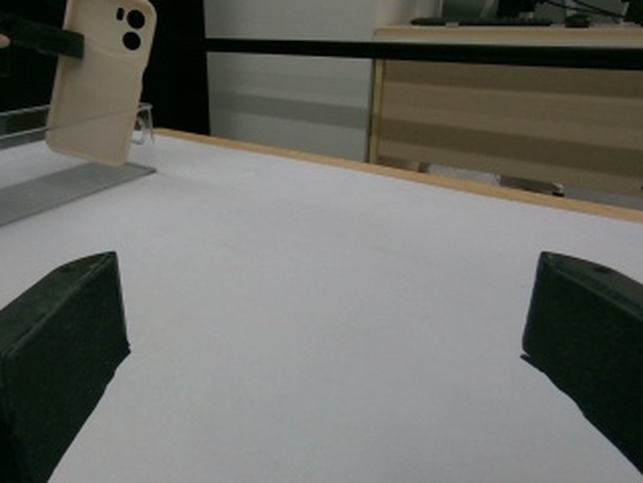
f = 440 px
what is the distance from camera to point (408, 117) minus the distance to point (503, 29)
(A) 103.8 centimetres
(B) 50.6 centimetres
(C) 24.7 centimetres
(D) 12.0 centimetres
Answer:
(C)
Does point (89, 369) fall at a range of less than 10 centimetres from the camera?
(A) No
(B) Yes
Answer:
(B)
Distance of point (384, 437) from the lens?
(A) 46.4 centimetres
(B) 29.5 centimetres
(C) 18.7 centimetres
(D) 11.9 centimetres
Answer:
(C)
